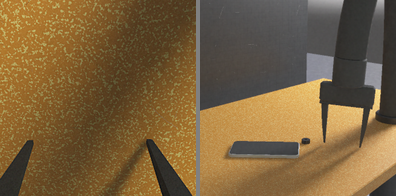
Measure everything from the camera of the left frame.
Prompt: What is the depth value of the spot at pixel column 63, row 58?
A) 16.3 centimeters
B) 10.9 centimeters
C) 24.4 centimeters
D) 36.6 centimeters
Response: A)

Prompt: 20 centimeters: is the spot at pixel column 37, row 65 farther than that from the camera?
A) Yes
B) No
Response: B)

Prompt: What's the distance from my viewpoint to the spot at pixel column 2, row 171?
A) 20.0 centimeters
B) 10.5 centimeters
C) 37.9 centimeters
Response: A)

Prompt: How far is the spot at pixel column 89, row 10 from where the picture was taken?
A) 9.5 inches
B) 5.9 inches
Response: B)

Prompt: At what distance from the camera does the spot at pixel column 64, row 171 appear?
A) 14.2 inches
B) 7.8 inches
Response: B)

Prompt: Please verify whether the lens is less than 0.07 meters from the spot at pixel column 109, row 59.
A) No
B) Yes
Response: A)

